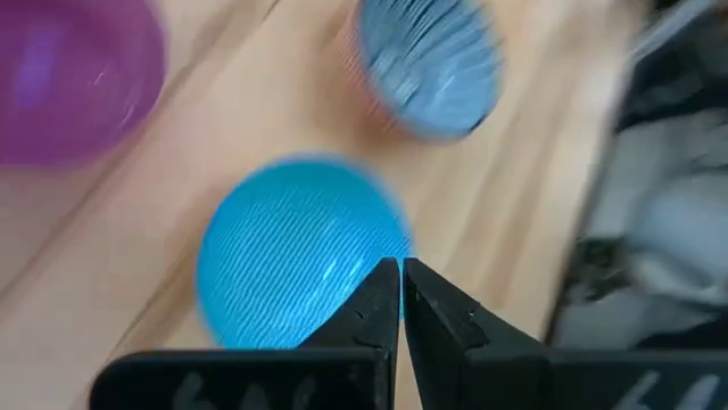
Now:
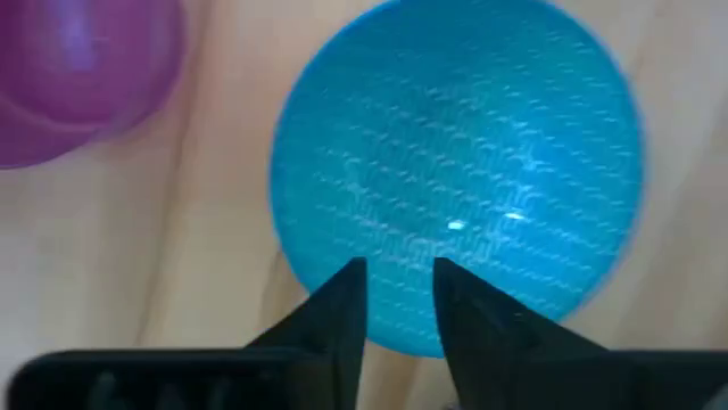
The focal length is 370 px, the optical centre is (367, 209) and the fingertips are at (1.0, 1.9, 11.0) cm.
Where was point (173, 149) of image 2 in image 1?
[79, 198]
